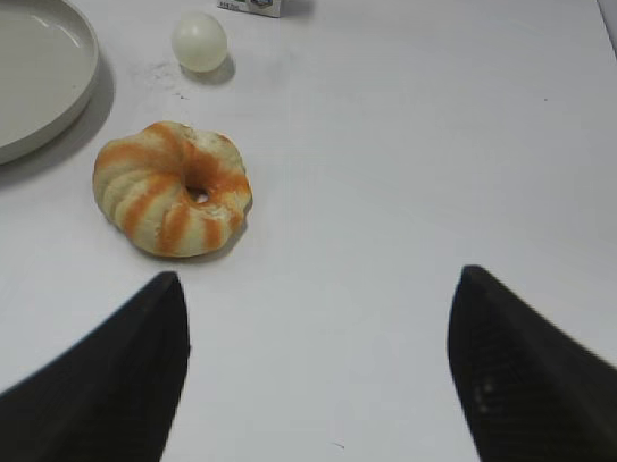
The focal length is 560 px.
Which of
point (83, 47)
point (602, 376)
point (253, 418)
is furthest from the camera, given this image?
point (83, 47)

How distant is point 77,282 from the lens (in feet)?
1.210

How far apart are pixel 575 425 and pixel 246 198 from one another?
34.8 centimetres

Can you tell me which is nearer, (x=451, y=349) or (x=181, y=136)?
(x=451, y=349)

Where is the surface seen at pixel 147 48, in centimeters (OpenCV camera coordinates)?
(-14.4, -16.3, 49.7)

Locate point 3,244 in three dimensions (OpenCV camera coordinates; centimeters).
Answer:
(-20.1, 0.8, 38.0)

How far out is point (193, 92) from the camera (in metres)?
0.473

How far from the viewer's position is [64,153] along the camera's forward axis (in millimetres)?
425

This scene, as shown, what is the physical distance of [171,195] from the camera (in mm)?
369

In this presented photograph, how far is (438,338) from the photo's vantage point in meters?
0.368

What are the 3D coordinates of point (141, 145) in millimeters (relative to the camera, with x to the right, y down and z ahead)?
(-112, -57, 376)

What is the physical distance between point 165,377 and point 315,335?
0.857ft

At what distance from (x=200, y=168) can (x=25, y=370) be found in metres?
0.165

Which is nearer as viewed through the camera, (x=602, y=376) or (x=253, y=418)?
(x=602, y=376)

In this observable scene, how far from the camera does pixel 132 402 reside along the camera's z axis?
9.1 cm

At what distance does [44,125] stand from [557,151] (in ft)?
1.334

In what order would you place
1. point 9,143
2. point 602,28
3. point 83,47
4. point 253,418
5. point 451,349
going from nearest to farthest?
point 451,349
point 253,418
point 9,143
point 83,47
point 602,28

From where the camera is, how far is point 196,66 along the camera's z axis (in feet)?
1.528

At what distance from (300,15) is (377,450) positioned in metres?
0.405

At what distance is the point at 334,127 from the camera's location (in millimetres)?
465

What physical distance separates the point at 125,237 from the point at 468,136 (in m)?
0.289

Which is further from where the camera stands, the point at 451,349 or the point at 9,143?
the point at 9,143

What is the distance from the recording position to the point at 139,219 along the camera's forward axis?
36.3 centimetres
